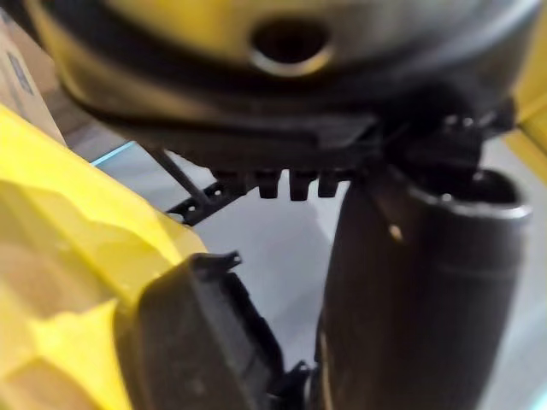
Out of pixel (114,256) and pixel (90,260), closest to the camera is pixel (90,260).
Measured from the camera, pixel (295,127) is 0.05 meters away.
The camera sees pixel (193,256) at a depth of 0.14 meters.
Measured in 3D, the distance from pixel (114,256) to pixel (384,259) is 0.16 meters.
